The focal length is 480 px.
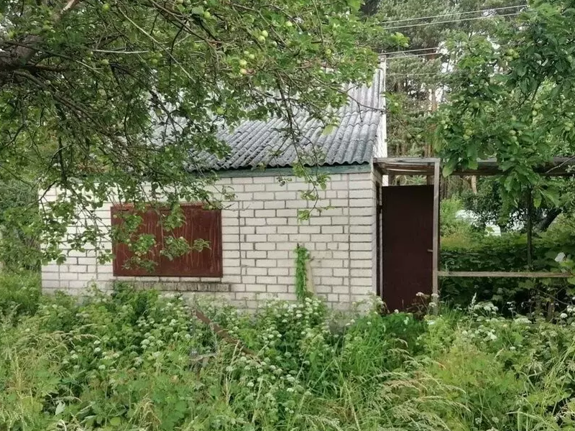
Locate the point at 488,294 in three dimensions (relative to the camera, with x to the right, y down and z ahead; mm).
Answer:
(2828, 1119, 6757)

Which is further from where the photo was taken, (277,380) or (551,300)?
(551,300)

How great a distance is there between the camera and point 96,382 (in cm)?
328

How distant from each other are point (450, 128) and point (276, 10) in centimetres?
215

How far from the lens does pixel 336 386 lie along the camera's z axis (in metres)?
3.77

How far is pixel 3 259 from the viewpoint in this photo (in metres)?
4.72

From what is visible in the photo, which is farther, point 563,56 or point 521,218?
point 521,218

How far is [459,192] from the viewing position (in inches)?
773

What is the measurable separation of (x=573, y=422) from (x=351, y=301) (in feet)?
11.2

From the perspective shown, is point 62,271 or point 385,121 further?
point 385,121

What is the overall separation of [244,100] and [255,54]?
1325mm

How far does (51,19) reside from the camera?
3.20 metres

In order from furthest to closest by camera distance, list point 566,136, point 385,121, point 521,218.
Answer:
point 521,218, point 385,121, point 566,136

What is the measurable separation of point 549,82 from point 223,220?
4151 millimetres

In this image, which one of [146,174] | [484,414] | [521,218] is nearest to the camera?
[484,414]

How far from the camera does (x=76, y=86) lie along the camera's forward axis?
15.2 feet

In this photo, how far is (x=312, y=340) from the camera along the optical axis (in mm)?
4186

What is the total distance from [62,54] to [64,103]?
61 centimetres

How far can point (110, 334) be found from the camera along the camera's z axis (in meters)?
4.43

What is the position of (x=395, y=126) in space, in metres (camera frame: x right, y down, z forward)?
(2.15, -1.76, 9.53)

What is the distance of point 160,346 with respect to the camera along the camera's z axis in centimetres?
410

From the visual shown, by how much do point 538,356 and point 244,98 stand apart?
10.8 ft

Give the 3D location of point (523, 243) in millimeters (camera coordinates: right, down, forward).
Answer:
(4061, 476, 8262)
